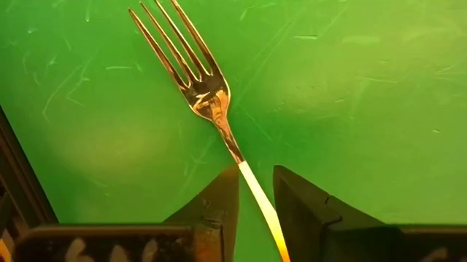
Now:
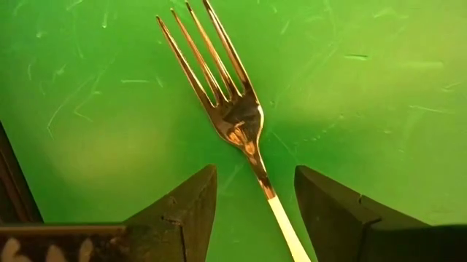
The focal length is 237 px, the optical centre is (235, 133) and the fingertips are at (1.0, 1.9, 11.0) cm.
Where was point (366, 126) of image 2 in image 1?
[319, 98]
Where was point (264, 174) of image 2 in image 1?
[233, 142]
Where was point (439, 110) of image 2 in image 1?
[381, 80]
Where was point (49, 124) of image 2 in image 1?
[44, 110]
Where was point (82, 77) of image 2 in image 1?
[71, 66]
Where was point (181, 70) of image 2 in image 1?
[155, 56]
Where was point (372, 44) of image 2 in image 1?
[320, 25]
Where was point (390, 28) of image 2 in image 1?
[334, 10]
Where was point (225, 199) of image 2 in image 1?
[203, 167]
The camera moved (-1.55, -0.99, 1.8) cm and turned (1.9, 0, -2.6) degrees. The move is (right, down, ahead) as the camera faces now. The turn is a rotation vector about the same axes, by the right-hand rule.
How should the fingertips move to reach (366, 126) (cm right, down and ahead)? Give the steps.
In image 1: (319, 98)
Lens distortion: small
With the camera's turn undone = (319, 98) rotated by (-1.9, 0, 2.6) degrees = (320, 110)
Disparity in x = 320 − 366 = -46 px
Pixels from centre = 320 − 235 = 85 px
Depth = (focal length × move right − pixels from centre × move ahead) / disparity = (237 × (-1.55) − 85 × 1.8) / (-46) = (-367.35 − 153) / (-46) = -520.35 / (-46) = 11.3 cm
Right of the camera = (x − centre x) × depth / focal length = (366 − 235) × 11.3 / 237 = 6.2 cm
Down from the camera = (y − centre y) × depth / focal length = (126 − 133) × 11.3 / 237 = -0.3 cm
From the fingertips = (right, down, depth) − fingertips = (6.2, -0.3, 11.3) − (1.0, 1.9, 11.0) = (5.2, -2.2, 0.3) cm
Is that point where the fingertips would close? no
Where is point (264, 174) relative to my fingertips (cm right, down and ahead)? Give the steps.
In image 1: (233, 142)
Lens distortion: small
With the camera's turn undone = (233, 142) rotated by (-1.9, 0, 2.6) degrees = (232, 150)
Disparity in x = 232 − 264 = -32 px
Pixels from centre = 232 − 235 = -3 px
Depth = (focal length × move right − pixels from centre × move ahead) / disparity = (237 × (-1.55) − (-3) × 1.8) / (-32) = (-367.35 − (-5.4)) / (-32) = -361.95 / (-32) = 11.3 cm
Right of the camera = (x − centre x) × depth / focal length = (264 − 235) × 11.3 / 237 = 1.4 cm
Down from the camera = (y − centre y) × depth / focal length = (174 − 133) × 11.3 / 237 = 2.0 cm
From the fingertips = (right, down, depth) − fingertips = (1.4, 2.0, 11.3) − (1.0, 1.9, 11.0) = (0.4, 0.1, 0.3) cm
Is that point where the fingertips would close? yes
